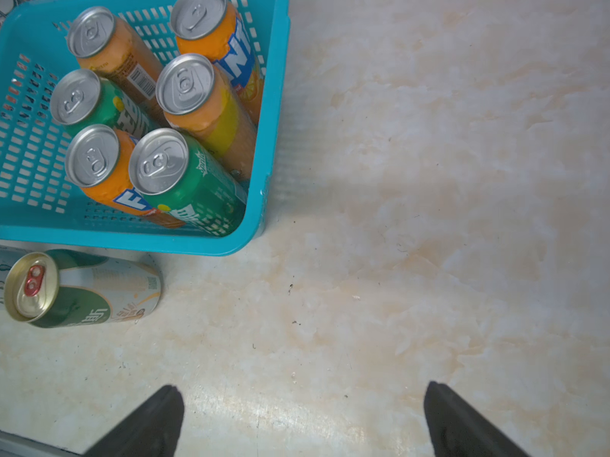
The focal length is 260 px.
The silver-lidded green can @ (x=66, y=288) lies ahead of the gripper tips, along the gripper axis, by 10.8 centimetres.
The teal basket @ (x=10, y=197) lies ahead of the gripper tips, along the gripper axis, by 22.2 centimetres.
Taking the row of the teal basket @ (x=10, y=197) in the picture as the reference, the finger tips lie below it.
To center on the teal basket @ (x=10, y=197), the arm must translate left.
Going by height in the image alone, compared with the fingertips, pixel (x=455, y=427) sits lower.
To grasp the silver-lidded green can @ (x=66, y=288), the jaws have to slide left.
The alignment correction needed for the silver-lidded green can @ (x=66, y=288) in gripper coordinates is 19.7 centimetres left and 3.8 centimetres down.
